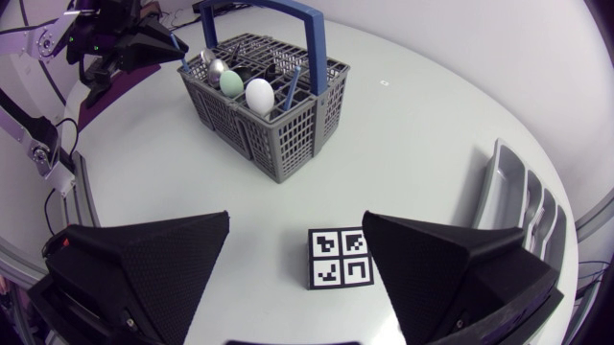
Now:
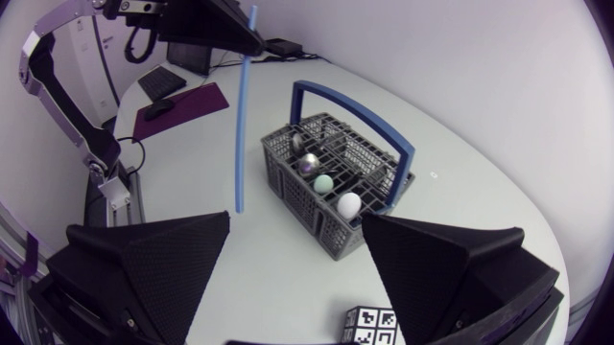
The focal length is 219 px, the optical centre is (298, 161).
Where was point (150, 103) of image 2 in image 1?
[89, 91]
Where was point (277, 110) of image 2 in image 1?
hidden
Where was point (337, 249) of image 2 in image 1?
[273, 165]
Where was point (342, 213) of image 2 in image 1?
[254, 107]
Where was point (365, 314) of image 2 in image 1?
[320, 240]
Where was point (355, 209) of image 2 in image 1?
[268, 98]
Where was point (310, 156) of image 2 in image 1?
[218, 64]
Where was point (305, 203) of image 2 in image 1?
[227, 119]
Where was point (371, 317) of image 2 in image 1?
[331, 243]
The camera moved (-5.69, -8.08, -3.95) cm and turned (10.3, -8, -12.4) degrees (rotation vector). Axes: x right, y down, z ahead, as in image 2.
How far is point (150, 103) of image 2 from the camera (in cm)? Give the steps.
Match in image 1: (89, 91)
Lens distortion: too large to triangulate
Estimated depth ≈ 72.5 cm
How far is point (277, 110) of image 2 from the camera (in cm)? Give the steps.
Match in image 1: hidden, so can't triangulate
Estimated depth ≈ 64.6 cm
